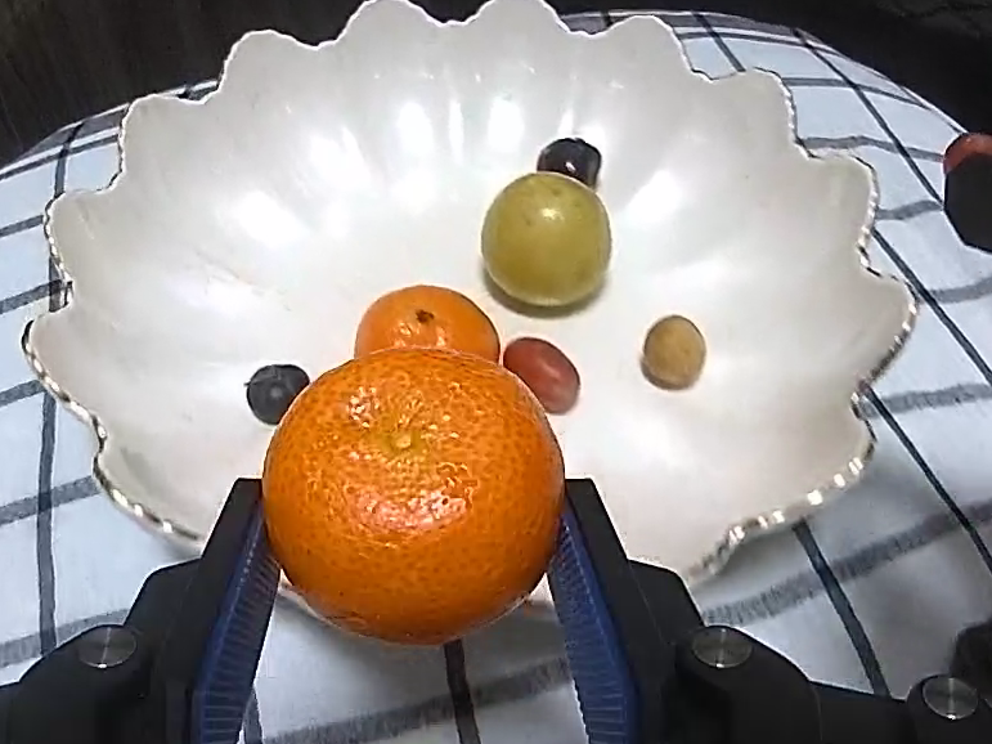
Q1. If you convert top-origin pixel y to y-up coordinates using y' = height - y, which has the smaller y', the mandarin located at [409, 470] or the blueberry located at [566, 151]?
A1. The mandarin.

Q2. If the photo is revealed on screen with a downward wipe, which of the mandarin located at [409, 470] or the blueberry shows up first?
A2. The blueberry.

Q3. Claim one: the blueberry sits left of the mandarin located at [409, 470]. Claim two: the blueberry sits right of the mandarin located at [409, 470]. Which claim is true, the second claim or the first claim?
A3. The second claim.

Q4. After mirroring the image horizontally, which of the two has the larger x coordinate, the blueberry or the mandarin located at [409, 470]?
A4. The mandarin.

